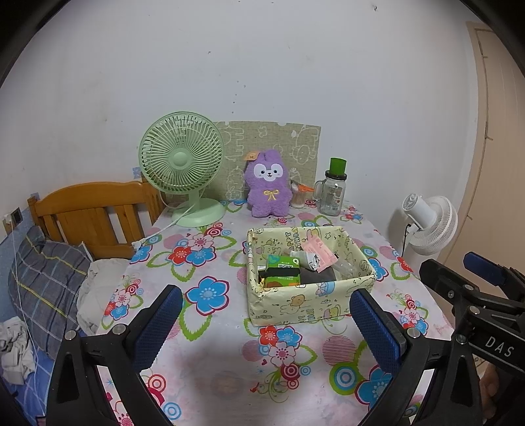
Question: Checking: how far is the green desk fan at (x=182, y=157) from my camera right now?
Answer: 417 mm

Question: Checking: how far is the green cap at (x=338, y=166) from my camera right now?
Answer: 575 mm

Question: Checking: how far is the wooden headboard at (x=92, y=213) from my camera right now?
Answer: 640 mm

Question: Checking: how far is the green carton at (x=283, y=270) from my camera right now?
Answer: 310 mm

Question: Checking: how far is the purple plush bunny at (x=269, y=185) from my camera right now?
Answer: 600 mm

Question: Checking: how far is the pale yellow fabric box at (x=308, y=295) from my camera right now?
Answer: 259 mm

